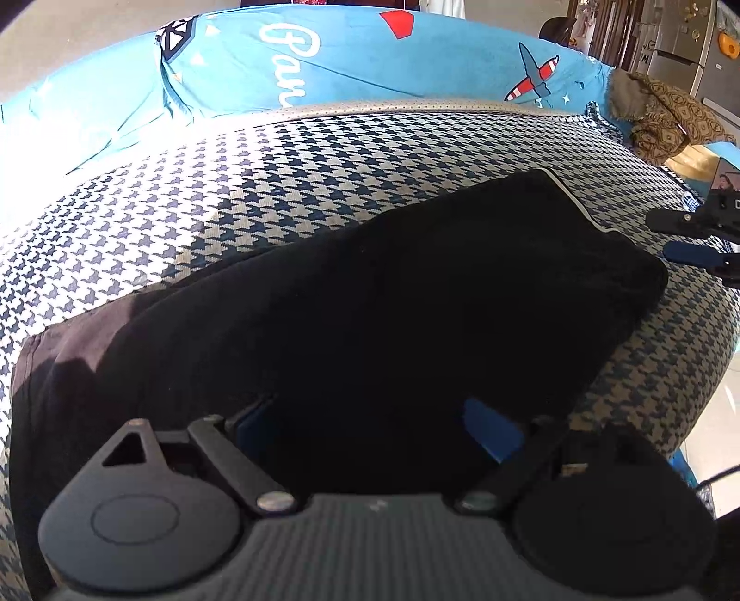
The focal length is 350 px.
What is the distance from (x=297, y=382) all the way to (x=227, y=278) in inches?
3.15

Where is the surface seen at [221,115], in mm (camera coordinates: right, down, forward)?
(-205, -268, 362)

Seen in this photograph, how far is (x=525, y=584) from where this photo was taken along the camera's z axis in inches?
1.52

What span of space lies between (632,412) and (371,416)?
0.555 feet

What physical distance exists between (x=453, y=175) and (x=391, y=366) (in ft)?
0.783

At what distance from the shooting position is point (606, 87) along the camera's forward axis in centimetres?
53.2

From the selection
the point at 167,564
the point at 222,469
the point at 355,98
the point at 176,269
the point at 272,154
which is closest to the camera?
the point at 167,564

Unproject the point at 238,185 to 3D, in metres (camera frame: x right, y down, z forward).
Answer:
(-0.128, -0.123, 0.283)

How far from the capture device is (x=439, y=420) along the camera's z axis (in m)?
0.160

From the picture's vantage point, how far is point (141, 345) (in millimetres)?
163

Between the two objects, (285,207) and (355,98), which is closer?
(285,207)

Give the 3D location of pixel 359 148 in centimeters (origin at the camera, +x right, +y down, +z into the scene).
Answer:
(-2.0, -18.3, 33.7)

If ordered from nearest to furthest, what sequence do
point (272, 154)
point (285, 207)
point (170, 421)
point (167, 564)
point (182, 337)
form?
1. point (167, 564)
2. point (170, 421)
3. point (182, 337)
4. point (285, 207)
5. point (272, 154)

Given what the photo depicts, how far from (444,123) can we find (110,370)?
1.521ft

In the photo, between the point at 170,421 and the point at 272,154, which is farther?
the point at 272,154

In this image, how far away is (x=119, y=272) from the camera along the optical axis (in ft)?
0.696

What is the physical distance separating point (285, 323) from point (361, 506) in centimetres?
13.6

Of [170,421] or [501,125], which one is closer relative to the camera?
[170,421]

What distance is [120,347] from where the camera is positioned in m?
0.160

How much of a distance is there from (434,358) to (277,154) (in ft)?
0.898

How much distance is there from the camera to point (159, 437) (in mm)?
76

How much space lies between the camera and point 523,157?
14.90 inches

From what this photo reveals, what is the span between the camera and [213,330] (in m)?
0.173
